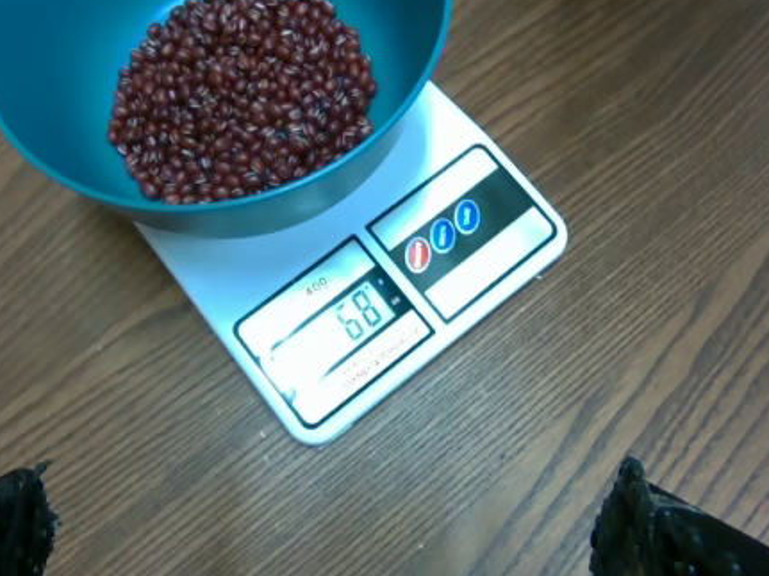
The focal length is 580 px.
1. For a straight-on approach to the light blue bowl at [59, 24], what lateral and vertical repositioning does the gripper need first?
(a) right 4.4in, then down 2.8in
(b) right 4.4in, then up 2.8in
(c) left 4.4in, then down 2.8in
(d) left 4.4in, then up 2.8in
d
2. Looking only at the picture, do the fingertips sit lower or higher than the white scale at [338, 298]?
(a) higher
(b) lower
b
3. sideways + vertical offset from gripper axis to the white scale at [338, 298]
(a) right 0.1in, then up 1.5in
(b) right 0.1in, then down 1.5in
b
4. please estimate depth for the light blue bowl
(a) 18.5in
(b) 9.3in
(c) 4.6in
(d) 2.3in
b
